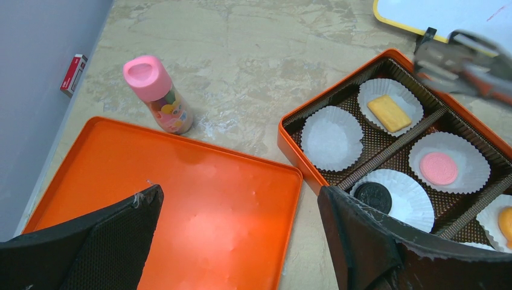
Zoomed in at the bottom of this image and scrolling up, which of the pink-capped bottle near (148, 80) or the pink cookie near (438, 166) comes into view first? the pink cookie
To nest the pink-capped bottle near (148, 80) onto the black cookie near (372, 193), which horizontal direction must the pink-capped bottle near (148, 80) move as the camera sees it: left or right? right
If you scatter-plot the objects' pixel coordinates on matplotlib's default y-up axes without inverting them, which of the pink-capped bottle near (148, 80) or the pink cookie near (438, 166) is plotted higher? the pink cookie
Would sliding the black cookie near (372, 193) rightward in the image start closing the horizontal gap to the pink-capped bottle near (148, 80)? no
